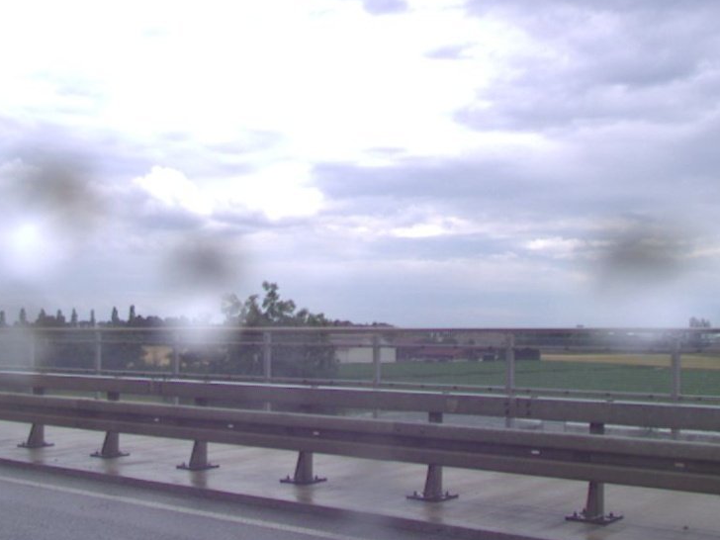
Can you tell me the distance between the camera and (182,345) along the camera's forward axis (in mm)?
14127

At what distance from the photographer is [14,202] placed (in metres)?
6.83

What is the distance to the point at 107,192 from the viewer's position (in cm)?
734

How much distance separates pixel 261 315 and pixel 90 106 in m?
44.2

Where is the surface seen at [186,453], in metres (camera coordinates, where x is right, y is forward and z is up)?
(-1.86, 10.39, -1.92)

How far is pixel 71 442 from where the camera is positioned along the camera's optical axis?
7.41 metres

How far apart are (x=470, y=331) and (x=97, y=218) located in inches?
204

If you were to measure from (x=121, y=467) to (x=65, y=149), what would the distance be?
349cm

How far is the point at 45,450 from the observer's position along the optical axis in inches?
284

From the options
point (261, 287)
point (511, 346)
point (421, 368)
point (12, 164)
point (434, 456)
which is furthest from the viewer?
point (261, 287)

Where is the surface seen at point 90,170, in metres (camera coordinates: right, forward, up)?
(-2.05, 7.39, 0.74)

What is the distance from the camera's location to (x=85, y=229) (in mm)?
7338

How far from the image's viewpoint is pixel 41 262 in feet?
23.0

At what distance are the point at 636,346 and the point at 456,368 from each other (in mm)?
7319

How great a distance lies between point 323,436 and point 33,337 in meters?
2.53

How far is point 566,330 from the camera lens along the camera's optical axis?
10620 millimetres

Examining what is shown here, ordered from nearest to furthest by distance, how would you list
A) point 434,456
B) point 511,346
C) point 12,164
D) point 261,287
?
1. point 12,164
2. point 434,456
3. point 511,346
4. point 261,287

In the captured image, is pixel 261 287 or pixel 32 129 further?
pixel 261 287

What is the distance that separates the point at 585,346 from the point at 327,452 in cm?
366

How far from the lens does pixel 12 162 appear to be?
678cm

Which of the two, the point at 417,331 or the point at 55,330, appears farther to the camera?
the point at 417,331

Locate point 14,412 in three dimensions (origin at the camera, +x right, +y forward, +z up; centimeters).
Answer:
(-255, 704, -102)

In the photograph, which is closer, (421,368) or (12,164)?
(12,164)
